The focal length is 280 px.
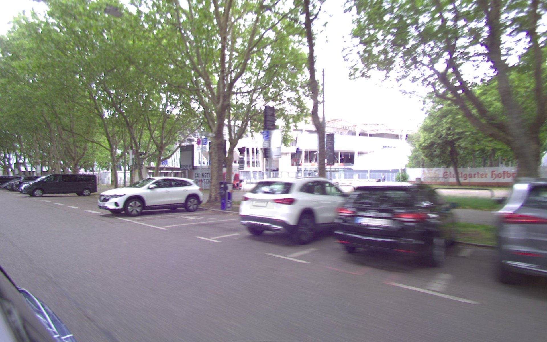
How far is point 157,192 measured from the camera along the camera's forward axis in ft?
39.6

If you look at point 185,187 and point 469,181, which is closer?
point 185,187

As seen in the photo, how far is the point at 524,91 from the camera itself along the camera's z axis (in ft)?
46.1

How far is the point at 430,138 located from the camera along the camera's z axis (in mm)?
31187

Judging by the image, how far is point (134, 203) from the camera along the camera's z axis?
1131cm

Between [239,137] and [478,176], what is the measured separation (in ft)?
91.6

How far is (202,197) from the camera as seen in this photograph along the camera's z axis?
45.5 feet

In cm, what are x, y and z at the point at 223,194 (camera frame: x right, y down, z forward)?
(-222, 115, 1380)

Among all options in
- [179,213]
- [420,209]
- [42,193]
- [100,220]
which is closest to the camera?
[420,209]

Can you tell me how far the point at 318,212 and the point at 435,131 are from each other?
3003 centimetres

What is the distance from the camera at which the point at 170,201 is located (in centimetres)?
1248

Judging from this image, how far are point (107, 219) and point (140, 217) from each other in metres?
1.15

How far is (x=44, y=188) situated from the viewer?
23.7 meters

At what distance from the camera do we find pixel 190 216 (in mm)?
11681

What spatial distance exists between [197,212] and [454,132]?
28.5m

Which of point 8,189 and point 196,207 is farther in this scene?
point 8,189

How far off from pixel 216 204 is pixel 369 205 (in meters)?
12.0

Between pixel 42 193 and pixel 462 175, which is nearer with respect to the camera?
pixel 42 193

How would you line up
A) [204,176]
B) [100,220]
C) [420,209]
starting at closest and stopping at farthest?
[420,209] → [100,220] → [204,176]

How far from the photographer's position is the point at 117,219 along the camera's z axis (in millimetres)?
10439

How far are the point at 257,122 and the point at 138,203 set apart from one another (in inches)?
858

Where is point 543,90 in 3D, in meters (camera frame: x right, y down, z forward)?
(23.89, -6.75, 24.76)

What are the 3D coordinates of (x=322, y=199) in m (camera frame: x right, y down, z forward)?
(1.37, 0.73, 7.27)
